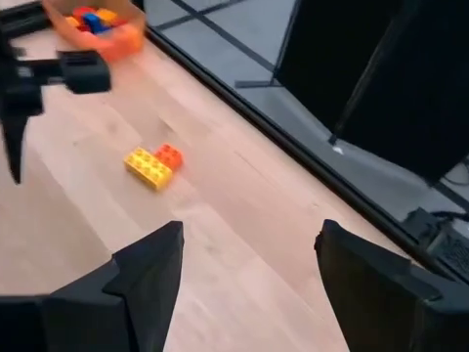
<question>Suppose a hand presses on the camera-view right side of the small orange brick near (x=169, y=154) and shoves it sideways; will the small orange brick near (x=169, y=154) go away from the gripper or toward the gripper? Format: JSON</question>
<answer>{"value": "away from the gripper"}</answer>
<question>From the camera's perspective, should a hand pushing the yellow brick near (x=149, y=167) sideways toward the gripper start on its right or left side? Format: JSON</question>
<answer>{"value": "left"}</answer>
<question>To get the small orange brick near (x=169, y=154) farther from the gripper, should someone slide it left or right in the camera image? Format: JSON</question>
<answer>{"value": "left"}</answer>
